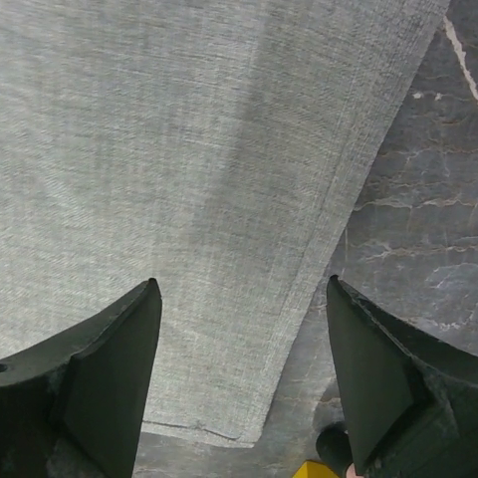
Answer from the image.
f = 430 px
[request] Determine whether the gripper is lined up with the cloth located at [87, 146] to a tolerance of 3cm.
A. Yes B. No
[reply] B
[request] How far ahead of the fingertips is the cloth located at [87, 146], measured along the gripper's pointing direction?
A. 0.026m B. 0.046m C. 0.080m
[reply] B
